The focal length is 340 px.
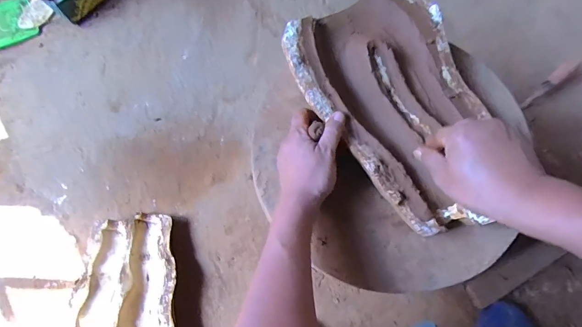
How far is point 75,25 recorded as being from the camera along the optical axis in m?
0.861

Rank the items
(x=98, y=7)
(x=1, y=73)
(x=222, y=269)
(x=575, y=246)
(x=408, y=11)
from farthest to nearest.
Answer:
(x=98, y=7) → (x=1, y=73) → (x=222, y=269) → (x=408, y=11) → (x=575, y=246)

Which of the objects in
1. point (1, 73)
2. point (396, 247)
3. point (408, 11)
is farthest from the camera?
point (1, 73)

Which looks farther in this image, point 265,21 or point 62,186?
point 265,21

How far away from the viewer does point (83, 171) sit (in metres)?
0.741

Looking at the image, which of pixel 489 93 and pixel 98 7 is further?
pixel 98 7

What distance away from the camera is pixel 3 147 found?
74.5cm

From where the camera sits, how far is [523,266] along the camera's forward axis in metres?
0.719

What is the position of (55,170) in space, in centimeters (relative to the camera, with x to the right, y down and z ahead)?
(-53.3, 1.7, 73.3)

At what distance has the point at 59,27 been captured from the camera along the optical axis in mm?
853

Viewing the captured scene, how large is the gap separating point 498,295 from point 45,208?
0.971 meters

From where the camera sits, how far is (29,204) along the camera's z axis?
71.2 cm

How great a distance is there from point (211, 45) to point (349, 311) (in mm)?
702

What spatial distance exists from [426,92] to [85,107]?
0.748 metres

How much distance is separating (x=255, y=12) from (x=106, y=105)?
0.445 metres

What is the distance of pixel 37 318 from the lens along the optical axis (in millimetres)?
635

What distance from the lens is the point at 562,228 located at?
304mm

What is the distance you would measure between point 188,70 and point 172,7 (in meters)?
0.193

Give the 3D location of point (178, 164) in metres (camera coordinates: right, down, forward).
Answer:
(-0.260, 0.004, 0.768)

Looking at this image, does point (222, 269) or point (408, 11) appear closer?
point (408, 11)

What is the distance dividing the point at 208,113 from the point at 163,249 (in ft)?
1.085

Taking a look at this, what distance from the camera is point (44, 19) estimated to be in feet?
2.791

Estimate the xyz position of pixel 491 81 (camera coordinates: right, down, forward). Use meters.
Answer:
(0.299, -0.122, 0.547)
